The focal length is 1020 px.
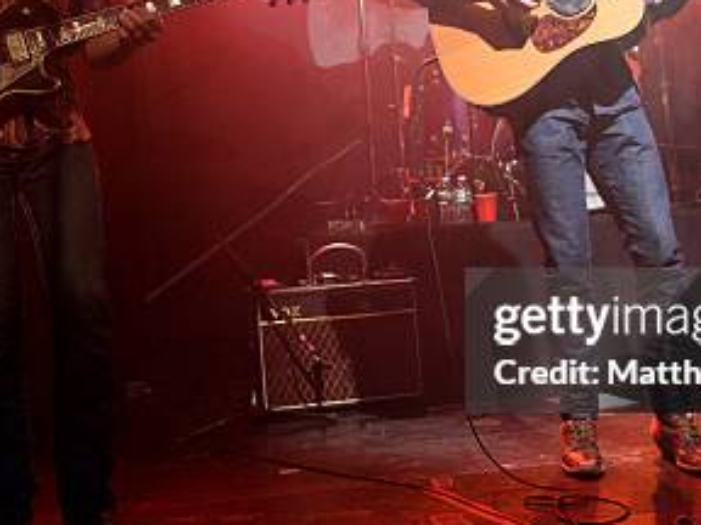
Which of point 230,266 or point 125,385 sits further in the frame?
point 230,266

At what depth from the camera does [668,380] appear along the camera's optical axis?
144 inches

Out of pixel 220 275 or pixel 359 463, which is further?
pixel 220 275

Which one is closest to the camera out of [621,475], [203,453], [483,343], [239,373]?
[621,475]

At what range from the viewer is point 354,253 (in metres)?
5.73

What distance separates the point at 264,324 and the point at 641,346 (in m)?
2.04

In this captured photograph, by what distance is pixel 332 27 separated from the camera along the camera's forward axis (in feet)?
23.6

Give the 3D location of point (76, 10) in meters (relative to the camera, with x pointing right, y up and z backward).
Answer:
(-0.87, 0.80, -3.17)

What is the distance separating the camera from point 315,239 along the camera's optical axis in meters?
5.91

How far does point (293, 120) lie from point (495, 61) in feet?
12.2

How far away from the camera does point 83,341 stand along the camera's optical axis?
2960 mm

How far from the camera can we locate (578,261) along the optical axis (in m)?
3.70

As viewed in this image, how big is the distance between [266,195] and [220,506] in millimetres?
3943

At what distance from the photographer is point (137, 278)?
22.8ft

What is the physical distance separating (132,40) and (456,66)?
1314 mm

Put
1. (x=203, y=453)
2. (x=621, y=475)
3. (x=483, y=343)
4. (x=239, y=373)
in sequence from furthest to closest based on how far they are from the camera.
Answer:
(x=239, y=373) > (x=483, y=343) > (x=203, y=453) > (x=621, y=475)

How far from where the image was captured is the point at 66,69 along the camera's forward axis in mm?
3055

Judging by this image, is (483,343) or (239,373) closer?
(483,343)

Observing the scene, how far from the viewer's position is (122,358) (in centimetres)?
640

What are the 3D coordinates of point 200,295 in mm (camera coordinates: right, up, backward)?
(-1042, -224, -7106)

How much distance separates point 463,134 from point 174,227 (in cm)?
215

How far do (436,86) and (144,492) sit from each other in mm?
3728

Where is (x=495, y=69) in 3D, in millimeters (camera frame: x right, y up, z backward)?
(537, 719, -3746)
